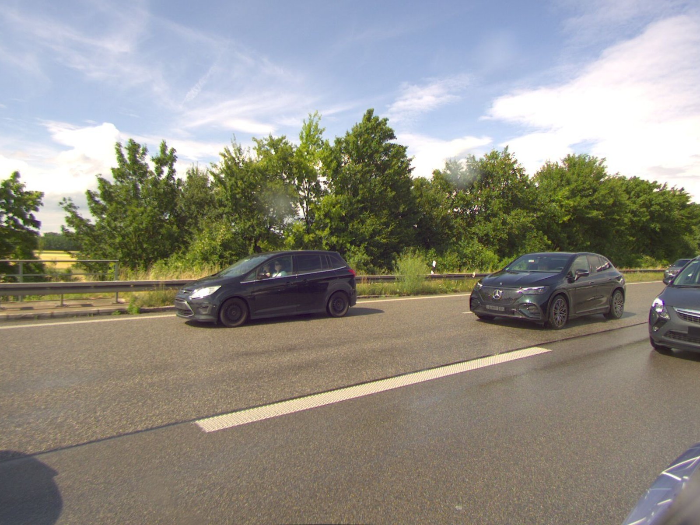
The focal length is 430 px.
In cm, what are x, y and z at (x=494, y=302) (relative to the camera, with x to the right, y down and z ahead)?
(321, 86, 992)

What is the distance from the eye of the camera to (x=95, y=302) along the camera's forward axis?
39.0ft

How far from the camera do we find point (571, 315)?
9.80 metres

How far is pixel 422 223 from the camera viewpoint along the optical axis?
89.3 feet

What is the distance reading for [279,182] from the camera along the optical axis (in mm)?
20117

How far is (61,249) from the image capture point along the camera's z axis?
2016 centimetres

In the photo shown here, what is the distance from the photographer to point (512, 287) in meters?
9.59

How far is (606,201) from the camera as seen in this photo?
35108 millimetres

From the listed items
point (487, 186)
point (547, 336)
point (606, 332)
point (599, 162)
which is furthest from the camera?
point (599, 162)

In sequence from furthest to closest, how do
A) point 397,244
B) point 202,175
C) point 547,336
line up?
point 397,244 → point 202,175 → point 547,336

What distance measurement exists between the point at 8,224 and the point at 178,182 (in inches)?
287

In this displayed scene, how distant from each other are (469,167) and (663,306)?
2733 centimetres

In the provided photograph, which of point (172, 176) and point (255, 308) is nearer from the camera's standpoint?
point (255, 308)

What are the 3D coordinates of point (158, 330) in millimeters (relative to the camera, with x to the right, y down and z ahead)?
(-3757, 1288, 8319)

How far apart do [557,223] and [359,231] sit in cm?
2053

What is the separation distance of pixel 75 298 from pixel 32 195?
10.0 metres

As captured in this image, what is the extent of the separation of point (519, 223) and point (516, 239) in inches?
44.6

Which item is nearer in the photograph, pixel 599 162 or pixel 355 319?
pixel 355 319

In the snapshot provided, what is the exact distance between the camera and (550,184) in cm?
3591

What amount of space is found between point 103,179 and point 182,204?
3.35 m

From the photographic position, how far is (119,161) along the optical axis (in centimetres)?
1939

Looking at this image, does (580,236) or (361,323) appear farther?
(580,236)

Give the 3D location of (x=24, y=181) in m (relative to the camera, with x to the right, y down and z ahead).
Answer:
(-14.58, -3.50, 18.67)
